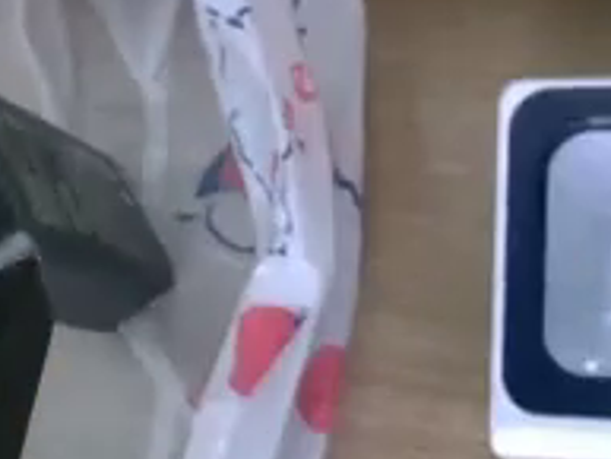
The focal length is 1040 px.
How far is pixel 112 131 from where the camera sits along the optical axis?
0.37 meters

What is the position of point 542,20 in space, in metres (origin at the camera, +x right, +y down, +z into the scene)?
(0.078, -0.068, 0.343)

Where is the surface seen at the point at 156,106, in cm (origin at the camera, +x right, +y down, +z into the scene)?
(-5.0, -4.1, 36.5)

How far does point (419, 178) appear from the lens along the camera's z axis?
0.34 m

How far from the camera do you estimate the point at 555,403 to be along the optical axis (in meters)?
0.26

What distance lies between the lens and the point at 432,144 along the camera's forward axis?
0.34 metres

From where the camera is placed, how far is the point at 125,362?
35.0 centimetres

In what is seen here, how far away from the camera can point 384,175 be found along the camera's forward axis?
346 millimetres

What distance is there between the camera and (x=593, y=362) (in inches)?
9.97

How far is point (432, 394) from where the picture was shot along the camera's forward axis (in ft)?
1.06

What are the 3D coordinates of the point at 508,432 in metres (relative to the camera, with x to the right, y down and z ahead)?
(0.052, 0.052, 0.258)

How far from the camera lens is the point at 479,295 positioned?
1.066 feet
